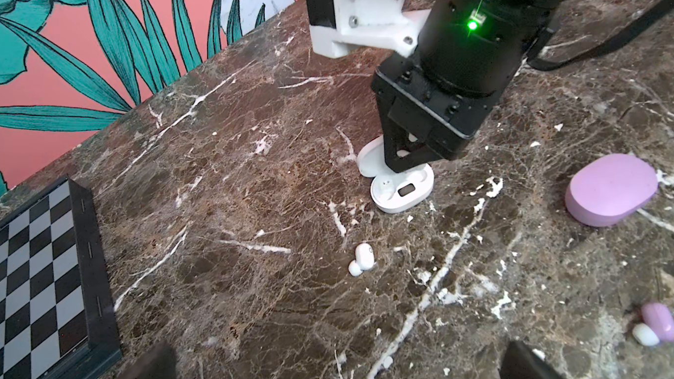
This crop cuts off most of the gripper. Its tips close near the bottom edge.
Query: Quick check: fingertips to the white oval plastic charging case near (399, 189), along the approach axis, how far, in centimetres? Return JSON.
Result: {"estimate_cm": 20.3}
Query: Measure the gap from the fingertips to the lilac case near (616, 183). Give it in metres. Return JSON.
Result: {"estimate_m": 0.262}
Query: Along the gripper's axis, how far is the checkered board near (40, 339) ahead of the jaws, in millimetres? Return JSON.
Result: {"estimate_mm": 151}
